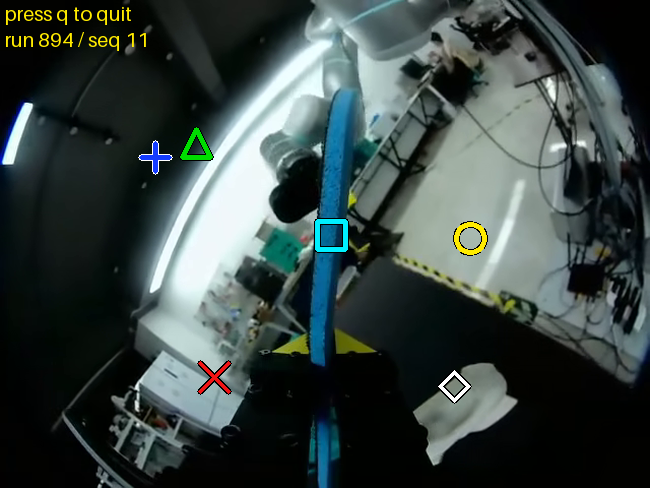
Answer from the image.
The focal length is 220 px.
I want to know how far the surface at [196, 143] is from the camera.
~8 ft.

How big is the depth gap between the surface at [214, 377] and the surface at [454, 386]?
~8 ft.

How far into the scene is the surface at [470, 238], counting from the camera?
~4 ft.

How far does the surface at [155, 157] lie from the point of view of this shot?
~7 ft.

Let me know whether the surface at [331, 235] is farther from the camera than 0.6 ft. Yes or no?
No.

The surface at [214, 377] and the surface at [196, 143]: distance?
~12 ft.

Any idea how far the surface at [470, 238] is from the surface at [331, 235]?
~6 ft.

